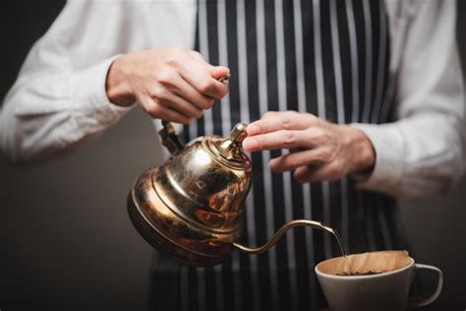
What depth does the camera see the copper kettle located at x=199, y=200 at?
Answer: Approximately 1.096 m.
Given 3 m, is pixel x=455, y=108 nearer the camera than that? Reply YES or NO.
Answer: YES
